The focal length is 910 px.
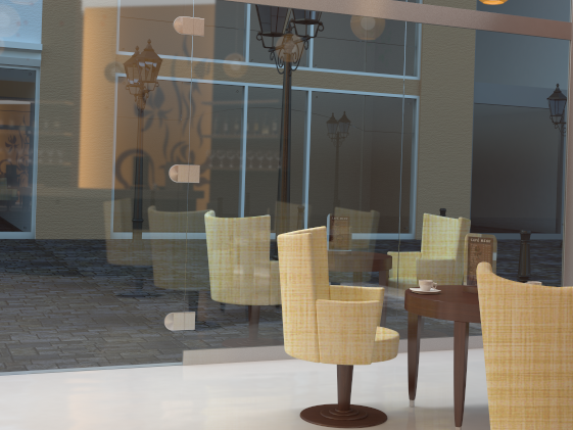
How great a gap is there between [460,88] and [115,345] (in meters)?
3.19

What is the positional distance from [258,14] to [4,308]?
2.58 metres

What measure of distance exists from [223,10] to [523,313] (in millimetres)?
3961

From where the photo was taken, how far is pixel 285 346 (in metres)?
4.92

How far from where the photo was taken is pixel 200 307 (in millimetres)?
6257

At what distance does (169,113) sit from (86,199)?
787 mm

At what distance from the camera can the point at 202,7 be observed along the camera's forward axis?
615cm

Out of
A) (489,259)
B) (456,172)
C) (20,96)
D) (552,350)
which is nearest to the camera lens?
(552,350)

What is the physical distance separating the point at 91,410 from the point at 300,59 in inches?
111

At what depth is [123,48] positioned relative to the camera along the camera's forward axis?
235 inches

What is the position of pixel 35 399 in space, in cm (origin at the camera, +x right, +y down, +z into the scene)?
(-141, 104, 523)

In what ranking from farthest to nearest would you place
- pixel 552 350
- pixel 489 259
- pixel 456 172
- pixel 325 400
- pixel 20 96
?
pixel 456 172
pixel 20 96
pixel 325 400
pixel 489 259
pixel 552 350

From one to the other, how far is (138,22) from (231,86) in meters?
0.75

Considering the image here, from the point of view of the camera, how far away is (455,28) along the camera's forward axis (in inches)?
271

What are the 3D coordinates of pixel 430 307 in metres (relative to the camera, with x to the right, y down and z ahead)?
(0.76, 0.49, 4.74)

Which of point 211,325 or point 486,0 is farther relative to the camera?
point 211,325

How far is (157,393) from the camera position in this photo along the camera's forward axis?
17.8 ft

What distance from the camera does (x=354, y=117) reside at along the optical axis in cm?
661

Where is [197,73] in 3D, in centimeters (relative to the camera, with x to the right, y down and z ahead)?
(-60, -97, 617)

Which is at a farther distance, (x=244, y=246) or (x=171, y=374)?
(x=244, y=246)

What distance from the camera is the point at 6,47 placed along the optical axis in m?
5.71

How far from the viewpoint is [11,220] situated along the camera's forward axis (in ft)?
19.0

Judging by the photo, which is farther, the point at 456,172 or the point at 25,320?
the point at 456,172
